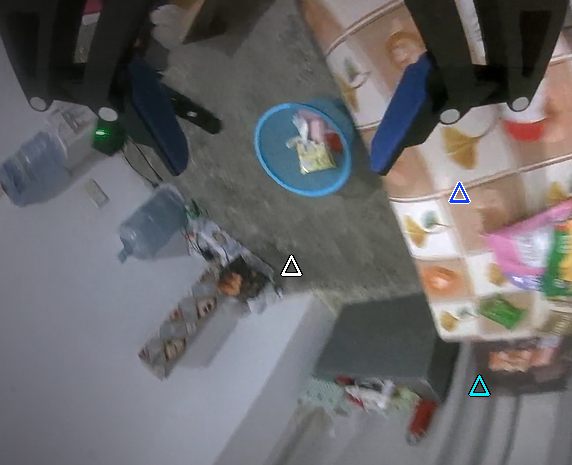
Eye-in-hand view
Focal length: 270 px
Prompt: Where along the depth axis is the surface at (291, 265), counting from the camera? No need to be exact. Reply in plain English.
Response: The depth is 1.35 m.

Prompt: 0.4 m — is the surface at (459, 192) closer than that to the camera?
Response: yes

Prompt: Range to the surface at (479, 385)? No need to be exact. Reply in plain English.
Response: The camera is 0.56 m from the surface at (479, 385).

